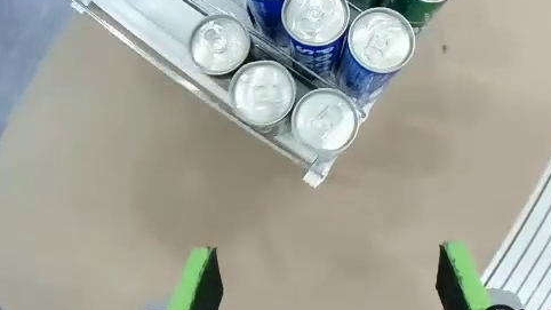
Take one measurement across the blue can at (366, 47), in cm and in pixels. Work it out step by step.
Real size ≈ 4.7 cm
Endpoints: (349, 32), (395, 73)
Size in the image = sqrt((395 - 349)^2 + (73 - 32)^2) = 62 px
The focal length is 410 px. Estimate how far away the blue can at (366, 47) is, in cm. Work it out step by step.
Depth = focal length * real size / size in the image = 410 * 4.7 / 62 = 31.1 cm
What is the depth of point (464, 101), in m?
0.454
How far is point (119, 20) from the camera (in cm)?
43.7
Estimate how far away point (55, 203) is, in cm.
42.3
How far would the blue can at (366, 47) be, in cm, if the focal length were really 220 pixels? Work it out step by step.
Depth = focal length * real size / size in the image = 220 * 4.7 / 62 = 16.7 cm
